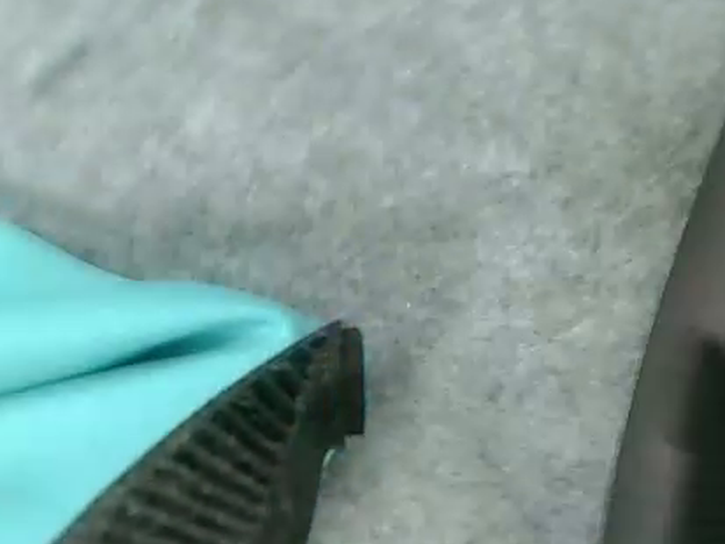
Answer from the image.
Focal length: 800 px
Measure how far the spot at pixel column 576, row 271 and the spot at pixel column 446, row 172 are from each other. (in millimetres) 38 millimetres
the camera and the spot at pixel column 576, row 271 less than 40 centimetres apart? yes
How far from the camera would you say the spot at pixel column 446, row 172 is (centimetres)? 17.7 centimetres
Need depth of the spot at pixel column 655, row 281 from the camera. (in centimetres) 18.2 centimetres
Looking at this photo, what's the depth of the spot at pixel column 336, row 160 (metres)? 0.177 metres
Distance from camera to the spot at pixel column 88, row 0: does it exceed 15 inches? no
